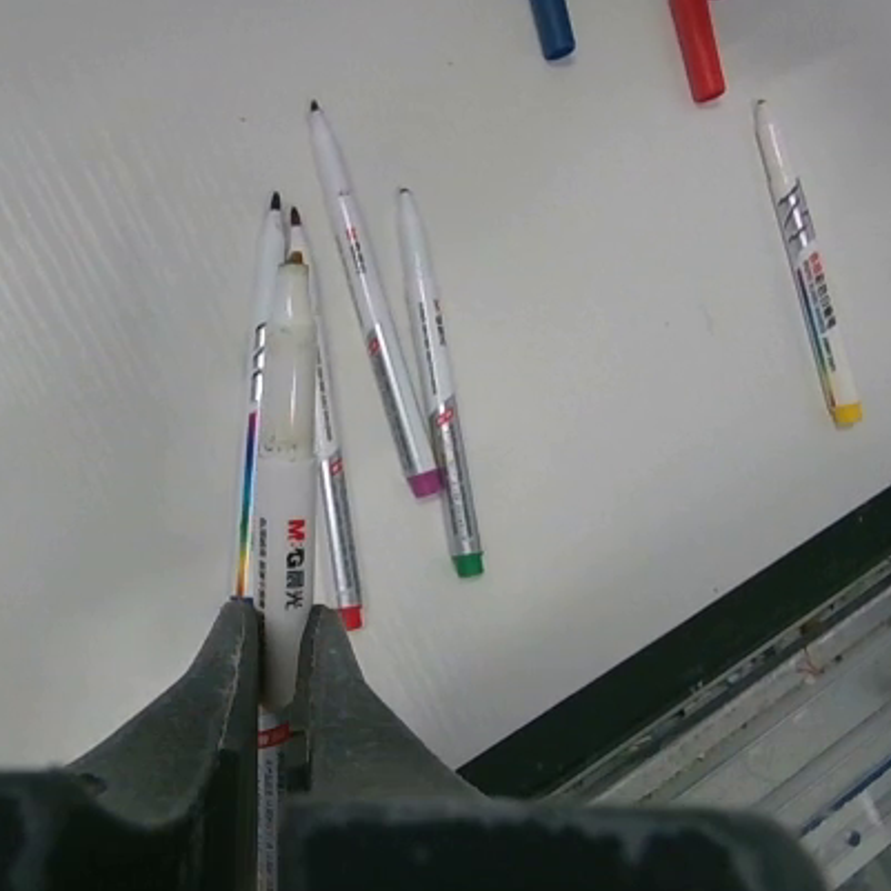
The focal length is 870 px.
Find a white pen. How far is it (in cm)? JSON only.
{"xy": [376, 321], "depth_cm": 27.9}
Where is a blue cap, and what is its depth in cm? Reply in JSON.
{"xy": [558, 25], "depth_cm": 30.2}
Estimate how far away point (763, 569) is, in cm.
33.1
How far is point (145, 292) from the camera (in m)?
0.263
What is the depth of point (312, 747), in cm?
8.7
